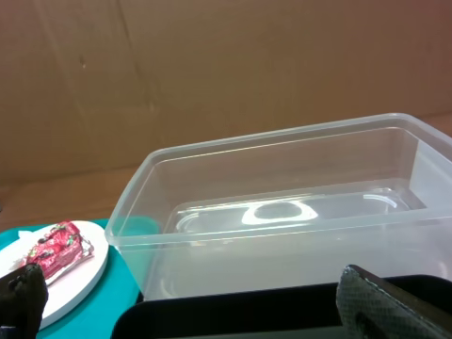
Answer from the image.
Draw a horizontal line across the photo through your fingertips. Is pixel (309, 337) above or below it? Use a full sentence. In the photo, pixel (309, 337) is below the fingertips.
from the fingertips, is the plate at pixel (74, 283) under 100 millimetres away nope
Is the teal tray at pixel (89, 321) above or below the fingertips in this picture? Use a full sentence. The teal tray at pixel (89, 321) appears below the fingertips in the picture.
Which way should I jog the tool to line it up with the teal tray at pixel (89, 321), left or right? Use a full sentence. From the hand's current position, the teal tray at pixel (89, 321) is to the left.
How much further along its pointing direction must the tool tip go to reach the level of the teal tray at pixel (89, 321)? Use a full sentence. Only counting the approach direction, the teal tray at pixel (89, 321) is forward of the fingertip plane by 148 millimetres.
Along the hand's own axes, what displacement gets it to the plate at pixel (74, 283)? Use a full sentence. It's 137 millimetres to the left, 200 millimetres down and 195 millimetres forward in the gripper's frame.
